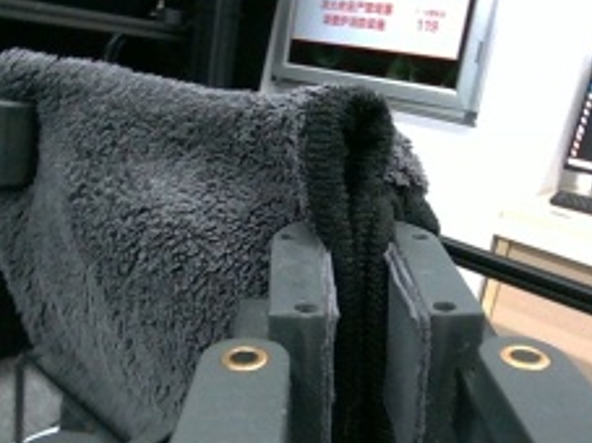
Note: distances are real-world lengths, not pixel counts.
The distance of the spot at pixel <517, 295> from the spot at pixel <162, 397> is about 1.34 m.
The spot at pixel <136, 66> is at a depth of 1.42 m.
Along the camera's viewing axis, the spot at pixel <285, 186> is 0.10 m out.
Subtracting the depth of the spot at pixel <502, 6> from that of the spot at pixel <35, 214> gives -1.04 m.
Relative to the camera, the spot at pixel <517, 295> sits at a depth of 1.34 m.
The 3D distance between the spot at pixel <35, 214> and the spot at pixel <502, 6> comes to 1.25 m.
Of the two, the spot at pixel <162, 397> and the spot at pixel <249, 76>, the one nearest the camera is the spot at pixel <162, 397>.
